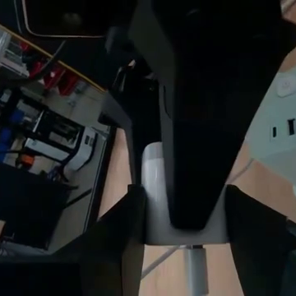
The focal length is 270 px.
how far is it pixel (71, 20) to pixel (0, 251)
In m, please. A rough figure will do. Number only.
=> 3.36
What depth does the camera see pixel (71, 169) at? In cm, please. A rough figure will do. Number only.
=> 384
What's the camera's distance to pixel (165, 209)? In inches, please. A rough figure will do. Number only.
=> 4
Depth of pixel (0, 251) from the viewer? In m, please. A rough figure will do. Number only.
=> 2.89
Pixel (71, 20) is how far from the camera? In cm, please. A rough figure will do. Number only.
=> 14
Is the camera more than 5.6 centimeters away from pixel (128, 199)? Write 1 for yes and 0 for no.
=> 1
